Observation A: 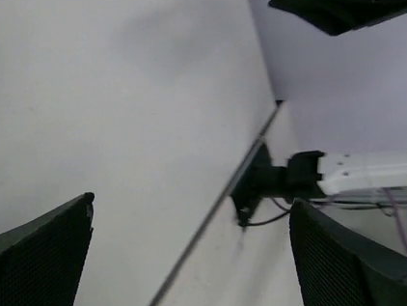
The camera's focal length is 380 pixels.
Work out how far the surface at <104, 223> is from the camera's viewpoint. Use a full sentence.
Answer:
The distance from the camera to the surface at <104, 223> comes out to 420 mm.
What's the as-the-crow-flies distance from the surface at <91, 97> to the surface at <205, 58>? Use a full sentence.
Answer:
A straight line from the surface at <91, 97> to the surface at <205, 58> would be 275 mm long.
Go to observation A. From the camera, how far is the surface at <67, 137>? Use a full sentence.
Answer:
The surface at <67, 137> appears at a camera distance of 383 mm.
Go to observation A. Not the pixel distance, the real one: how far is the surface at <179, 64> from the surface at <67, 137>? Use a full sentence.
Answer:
The 3D distance between the surface at <179, 64> and the surface at <67, 137> comes to 242 mm.
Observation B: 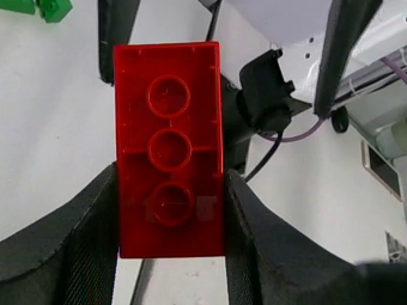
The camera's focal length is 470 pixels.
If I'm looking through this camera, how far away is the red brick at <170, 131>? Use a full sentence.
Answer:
The distance between the lens and the red brick at <170, 131> is 136 mm.
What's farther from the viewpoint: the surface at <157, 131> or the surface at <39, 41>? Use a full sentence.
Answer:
Of the surface at <157, 131> and the surface at <39, 41>, the camera is farther from the surface at <39, 41>.
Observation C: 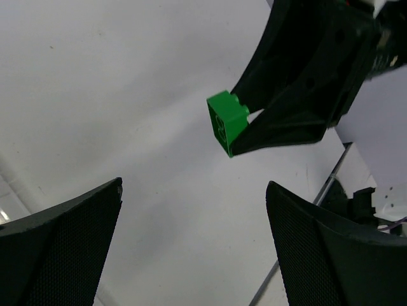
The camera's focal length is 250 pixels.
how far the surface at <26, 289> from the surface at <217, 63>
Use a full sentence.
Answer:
A string stretched from the surface at <26, 289> to the surface at <217, 63> would measure 536 mm.
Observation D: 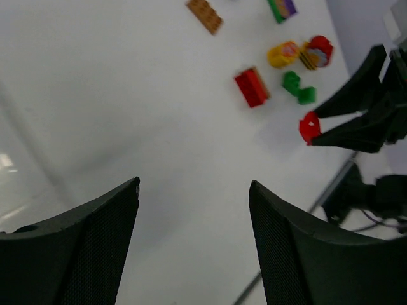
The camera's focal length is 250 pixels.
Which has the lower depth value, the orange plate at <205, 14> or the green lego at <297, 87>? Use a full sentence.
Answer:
Of the orange plate at <205, 14> and the green lego at <297, 87>, nearest the camera position is the orange plate.
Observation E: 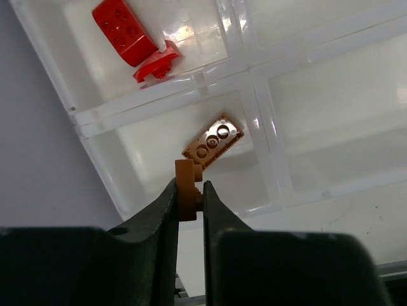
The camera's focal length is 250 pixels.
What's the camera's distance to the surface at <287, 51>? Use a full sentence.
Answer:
From the lens, the surface at <287, 51> is about 168 mm away.
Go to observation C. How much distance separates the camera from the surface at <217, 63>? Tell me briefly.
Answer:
The surface at <217, 63> is at a depth of 545 mm.
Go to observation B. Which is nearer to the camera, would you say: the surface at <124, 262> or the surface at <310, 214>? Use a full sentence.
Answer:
Depth-wise, of the surface at <124, 262> and the surface at <310, 214>, the nearer is the surface at <124, 262>.
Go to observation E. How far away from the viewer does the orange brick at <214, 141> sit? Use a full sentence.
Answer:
Measured from the camera, the orange brick at <214, 141> is 271 mm away.
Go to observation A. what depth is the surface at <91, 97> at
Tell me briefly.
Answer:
The surface at <91, 97> sits 413 mm from the camera.
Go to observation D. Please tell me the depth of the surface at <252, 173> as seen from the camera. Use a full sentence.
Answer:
Measured from the camera, the surface at <252, 173> is 445 mm away.
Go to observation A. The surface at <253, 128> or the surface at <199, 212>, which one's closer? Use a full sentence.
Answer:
Of the surface at <253, 128> and the surface at <199, 212>, the one nearer the lens is the surface at <199, 212>.
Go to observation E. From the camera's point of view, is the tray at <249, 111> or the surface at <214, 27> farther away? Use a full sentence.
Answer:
In terms of distance to the camera, between the surface at <214, 27> and the tray at <249, 111> the larger belongs to the surface at <214, 27>.
